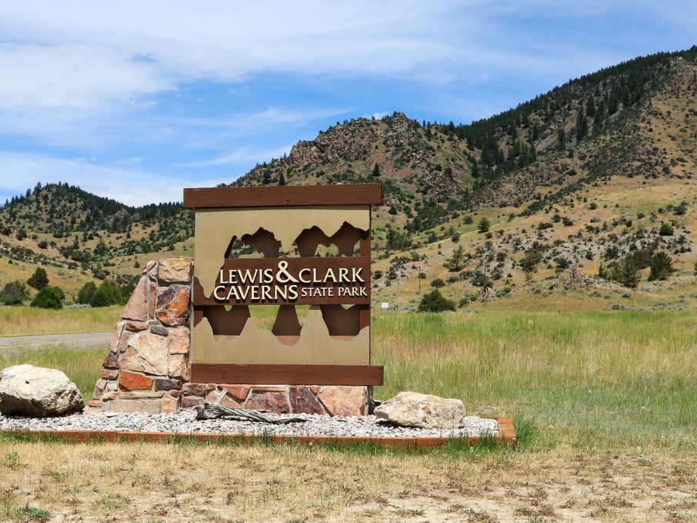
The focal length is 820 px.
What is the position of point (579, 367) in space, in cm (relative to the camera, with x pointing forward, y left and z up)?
(1622, -449, -206)

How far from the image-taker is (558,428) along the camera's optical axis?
34.4ft

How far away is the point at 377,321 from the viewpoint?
2498 centimetres

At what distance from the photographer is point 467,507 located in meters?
6.82

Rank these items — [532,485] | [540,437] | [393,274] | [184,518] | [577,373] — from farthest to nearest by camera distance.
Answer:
[393,274]
[577,373]
[540,437]
[532,485]
[184,518]

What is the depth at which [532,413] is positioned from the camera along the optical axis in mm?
11893

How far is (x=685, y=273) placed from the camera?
164 ft

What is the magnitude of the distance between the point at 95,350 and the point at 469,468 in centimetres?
1357

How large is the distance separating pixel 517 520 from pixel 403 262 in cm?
6395

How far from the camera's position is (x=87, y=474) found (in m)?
7.73

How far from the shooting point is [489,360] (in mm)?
16737

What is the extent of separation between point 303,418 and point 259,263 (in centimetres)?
221

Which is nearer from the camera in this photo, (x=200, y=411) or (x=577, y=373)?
(x=200, y=411)

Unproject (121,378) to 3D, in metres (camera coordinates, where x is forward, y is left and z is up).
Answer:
(11.30, 3.16, -1.63)

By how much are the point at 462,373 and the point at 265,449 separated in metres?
7.42

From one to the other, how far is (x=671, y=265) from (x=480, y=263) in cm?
1604

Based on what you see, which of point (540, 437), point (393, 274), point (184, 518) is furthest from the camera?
point (393, 274)

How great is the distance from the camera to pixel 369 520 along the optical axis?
20.7 feet

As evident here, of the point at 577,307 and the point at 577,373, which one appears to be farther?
the point at 577,307

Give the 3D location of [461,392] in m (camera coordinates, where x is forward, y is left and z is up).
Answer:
(13.99, -1.91, -2.21)

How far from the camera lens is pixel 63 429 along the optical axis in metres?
9.73

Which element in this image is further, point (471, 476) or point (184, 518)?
point (471, 476)

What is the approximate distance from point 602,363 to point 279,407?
26.5 ft
